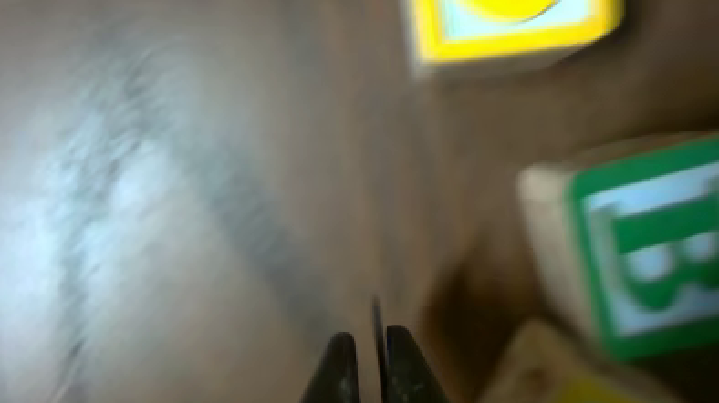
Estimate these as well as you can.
Which sits further from the lens, the surface at column 126, row 208 or the surface at column 610, row 199? Format: JSON -> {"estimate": "surface at column 126, row 208"}
If I'm looking through this camera, how far away is the surface at column 172, row 172? Give it in millimeters. Format: JSON -> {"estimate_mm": 125}
How far away does the surface at column 190, row 196 sit from the point where this was shot? Give it in millimeters. Format: JSON -> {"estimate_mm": 125}
What depth would a depth sensor at the camera report for the surface at column 300, row 159? Give it in millimeters. Format: JSON -> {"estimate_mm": 122}
In this photo, does the surface at column 630, row 11 lie less than 65 millimeters from the point the shot was taken from? Format: JSON -> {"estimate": false}
The surface at column 610, row 199 is how far from the surface at column 300, row 159? Give it in millimeters. Format: JSON -> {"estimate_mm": 60}
Where along the depth axis is the surface at column 241, row 130, counting from the camera? Give it in millimeters. Format: JSON -> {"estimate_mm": 123}
